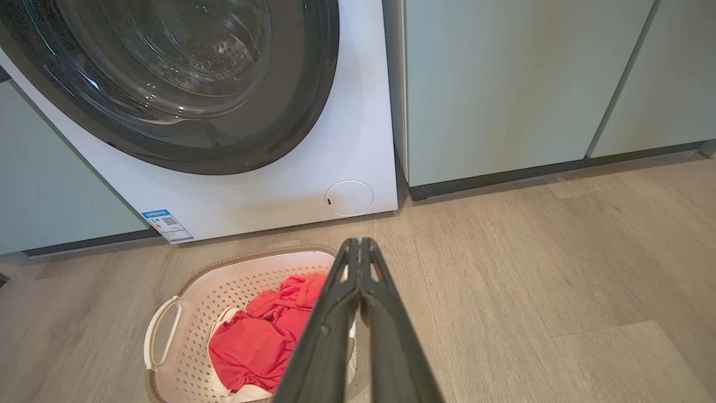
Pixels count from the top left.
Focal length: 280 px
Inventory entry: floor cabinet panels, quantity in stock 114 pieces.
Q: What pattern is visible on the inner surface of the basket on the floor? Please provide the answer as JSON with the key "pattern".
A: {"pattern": "small round holes"}
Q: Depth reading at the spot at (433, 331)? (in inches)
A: Maybe 19.5in.
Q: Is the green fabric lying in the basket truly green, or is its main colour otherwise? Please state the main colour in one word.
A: Red
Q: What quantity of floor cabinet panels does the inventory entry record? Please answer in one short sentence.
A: The entry records 114 pieces in stock.
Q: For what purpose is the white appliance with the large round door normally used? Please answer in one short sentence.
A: It is normally used for washing clothes.
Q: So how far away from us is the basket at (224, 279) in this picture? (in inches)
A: It's roughly 19.8in from the lens.
